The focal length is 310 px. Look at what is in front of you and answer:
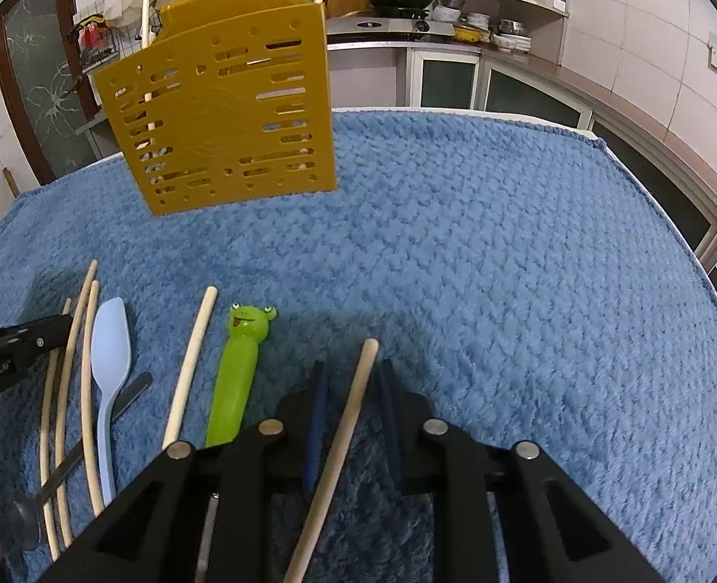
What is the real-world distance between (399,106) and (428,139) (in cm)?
98.2

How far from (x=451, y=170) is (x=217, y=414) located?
22.9cm

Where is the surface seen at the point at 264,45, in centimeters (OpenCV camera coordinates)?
(-5.0, -13.5, 12.2)

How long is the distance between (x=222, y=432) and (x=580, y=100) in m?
1.037

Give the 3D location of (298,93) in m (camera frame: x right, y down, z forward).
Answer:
(-0.035, -0.116, 0.149)

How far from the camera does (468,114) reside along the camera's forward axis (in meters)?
0.314

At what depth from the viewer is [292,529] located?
0.087 metres

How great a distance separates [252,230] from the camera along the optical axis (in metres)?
0.183

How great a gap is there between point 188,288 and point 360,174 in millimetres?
146

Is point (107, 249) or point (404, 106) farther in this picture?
point (404, 106)

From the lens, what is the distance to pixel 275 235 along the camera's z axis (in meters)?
0.180

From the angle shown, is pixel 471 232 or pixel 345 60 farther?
pixel 345 60

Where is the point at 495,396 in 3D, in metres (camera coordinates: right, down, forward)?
(0.060, 0.046, 0.118)

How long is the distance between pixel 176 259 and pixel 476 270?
18.3cm

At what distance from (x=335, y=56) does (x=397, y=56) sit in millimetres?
238

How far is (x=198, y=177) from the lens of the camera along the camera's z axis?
0.602 ft

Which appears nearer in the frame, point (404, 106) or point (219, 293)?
point (219, 293)

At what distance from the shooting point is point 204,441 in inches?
4.20

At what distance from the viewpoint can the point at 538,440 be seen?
10.4cm

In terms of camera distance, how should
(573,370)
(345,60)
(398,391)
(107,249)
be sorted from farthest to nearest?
(345,60), (107,249), (573,370), (398,391)

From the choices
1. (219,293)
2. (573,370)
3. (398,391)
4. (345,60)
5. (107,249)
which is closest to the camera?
(398,391)

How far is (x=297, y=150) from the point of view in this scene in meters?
0.181

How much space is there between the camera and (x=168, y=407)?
11.4cm
